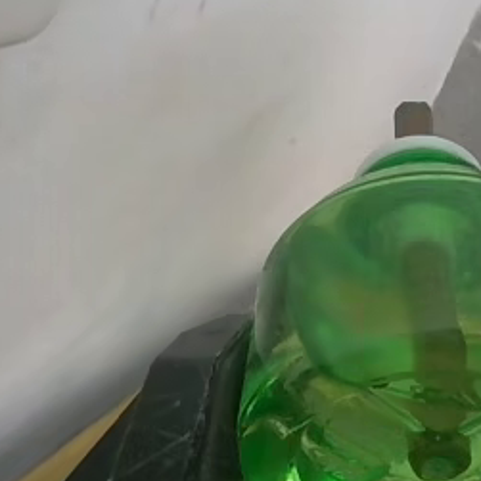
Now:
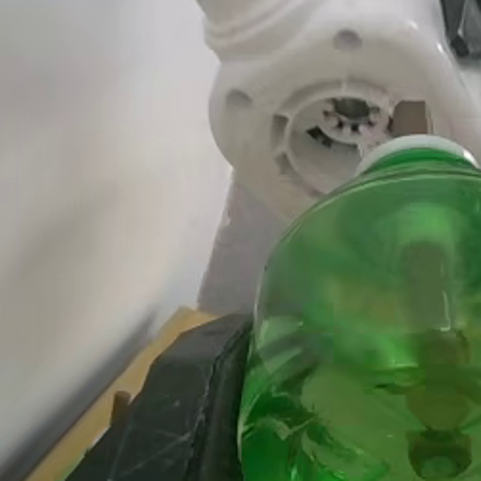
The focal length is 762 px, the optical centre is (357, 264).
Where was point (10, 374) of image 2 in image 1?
[202, 243]
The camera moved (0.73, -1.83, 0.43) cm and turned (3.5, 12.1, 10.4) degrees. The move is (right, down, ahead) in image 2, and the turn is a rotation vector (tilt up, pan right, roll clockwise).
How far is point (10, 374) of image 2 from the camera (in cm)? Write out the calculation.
Match in image 1: (202, 243)
Lens distortion: small
Corrected for the turn = (202, 243) rotated by (-3.5, -12.1, -10.4) degrees = (28, 335)
Shift in y = 335 - 374 = -39 px
Pixels from centre = 335 - 264 = 71 px
Depth = (focal length * move down - pixels from centre * move ahead) / shift = (762 * (-1.83) - 71 * 0.43) / (-39) = (-1394.46 - 30.53) / (-39) = -1424.99 / (-39) = 36.5 cm
